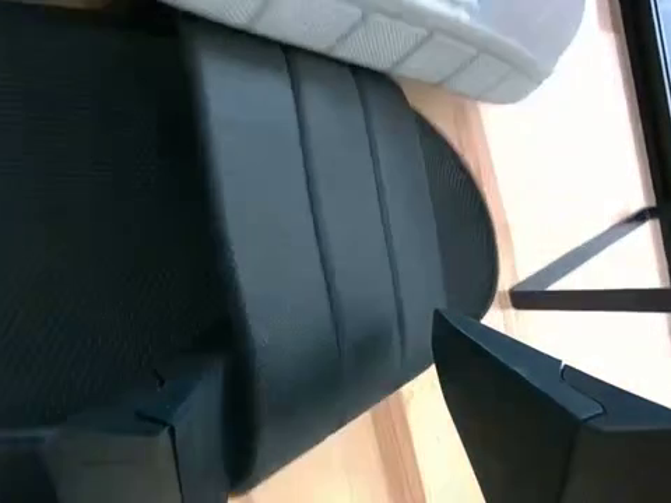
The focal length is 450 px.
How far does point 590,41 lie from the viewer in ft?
1.082

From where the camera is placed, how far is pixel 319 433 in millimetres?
106

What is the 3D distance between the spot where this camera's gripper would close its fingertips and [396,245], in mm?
35

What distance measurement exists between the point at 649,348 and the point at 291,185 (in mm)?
361

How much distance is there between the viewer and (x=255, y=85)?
0.352 feet

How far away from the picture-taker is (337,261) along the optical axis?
11.6 cm

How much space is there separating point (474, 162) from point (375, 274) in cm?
13.4

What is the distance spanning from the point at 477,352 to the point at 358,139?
2.79 inches

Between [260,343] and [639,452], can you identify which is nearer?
[639,452]

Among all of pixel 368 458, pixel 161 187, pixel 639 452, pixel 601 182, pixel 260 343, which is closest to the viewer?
pixel 639 452

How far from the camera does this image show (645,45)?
1.233ft

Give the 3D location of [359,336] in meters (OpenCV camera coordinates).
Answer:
(0.006, 0.022, 0.117)

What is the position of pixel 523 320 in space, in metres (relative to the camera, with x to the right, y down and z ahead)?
(0.102, 0.038, 0.252)

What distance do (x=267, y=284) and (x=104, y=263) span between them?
0.052 m

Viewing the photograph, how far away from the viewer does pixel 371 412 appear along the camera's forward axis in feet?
0.595

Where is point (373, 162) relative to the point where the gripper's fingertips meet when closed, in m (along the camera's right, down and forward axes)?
(0.006, -0.044, 0.023)

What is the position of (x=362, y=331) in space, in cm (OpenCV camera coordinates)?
(0.7, 2.1, 11.8)

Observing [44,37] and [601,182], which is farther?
[601,182]

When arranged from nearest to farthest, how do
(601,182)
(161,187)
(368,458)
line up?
(161,187)
(368,458)
(601,182)

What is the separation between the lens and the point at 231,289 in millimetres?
94

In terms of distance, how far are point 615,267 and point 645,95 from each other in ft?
0.525

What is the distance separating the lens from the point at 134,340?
0.121m

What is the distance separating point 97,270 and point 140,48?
6.7 centimetres

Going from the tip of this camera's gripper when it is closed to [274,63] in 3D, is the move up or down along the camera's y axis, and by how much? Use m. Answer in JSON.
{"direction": "up", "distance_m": 0.066}

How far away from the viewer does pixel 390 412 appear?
0.617 feet

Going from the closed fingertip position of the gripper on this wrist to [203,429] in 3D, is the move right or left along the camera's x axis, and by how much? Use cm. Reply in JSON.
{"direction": "left", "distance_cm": 2.5}
